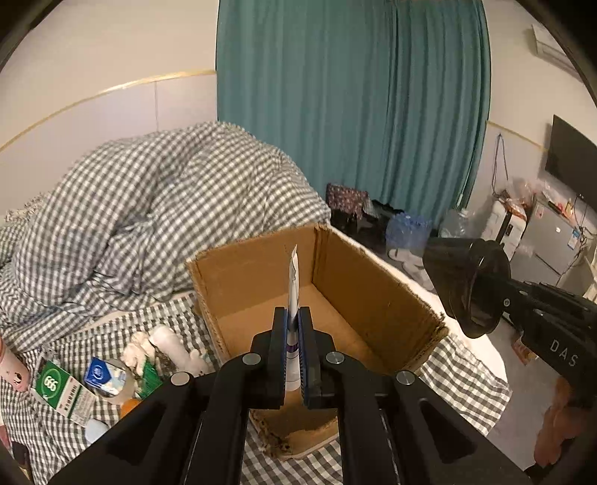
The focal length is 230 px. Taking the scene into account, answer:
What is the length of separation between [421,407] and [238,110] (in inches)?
57.16

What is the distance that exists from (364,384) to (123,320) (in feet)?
1.64

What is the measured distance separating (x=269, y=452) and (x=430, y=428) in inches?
5.46

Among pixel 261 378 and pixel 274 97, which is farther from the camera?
pixel 274 97

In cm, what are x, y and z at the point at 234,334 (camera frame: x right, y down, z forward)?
(-9.4, 13.4, 36.9)

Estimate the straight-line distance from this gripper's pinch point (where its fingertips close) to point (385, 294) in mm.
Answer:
209

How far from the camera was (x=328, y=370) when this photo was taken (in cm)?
7.5

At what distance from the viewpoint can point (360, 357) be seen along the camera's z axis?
33.4 cm

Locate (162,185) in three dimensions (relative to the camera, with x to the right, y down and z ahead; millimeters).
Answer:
(-259, -141, 402)

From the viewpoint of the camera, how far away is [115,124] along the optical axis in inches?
29.66

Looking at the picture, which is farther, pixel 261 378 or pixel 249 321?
pixel 249 321

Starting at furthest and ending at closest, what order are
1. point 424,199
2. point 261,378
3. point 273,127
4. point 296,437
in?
point 424,199 → point 273,127 → point 296,437 → point 261,378

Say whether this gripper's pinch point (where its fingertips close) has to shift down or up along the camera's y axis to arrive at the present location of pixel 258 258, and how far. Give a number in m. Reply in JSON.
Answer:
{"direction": "up", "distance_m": 0.030}

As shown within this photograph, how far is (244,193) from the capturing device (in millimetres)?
467

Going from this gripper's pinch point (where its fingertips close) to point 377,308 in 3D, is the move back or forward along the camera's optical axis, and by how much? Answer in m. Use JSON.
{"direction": "forward", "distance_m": 0.184}

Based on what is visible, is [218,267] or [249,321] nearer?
[218,267]

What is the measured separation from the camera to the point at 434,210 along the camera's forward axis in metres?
1.78

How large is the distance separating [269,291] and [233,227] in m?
0.15

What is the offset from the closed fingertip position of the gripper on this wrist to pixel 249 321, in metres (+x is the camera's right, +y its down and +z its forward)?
(-0.070, 0.082, 0.261)

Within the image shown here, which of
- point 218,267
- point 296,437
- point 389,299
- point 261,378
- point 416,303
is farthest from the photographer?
point 218,267

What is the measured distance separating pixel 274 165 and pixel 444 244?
49.1 cm

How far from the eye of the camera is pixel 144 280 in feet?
1.29

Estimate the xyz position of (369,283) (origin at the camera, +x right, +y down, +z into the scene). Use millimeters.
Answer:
(115, 40, 316)

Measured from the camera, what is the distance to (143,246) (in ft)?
1.19

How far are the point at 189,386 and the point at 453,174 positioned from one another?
2122mm

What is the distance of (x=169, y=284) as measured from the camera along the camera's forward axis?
1.324 ft

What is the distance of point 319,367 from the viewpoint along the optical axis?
0.251 ft
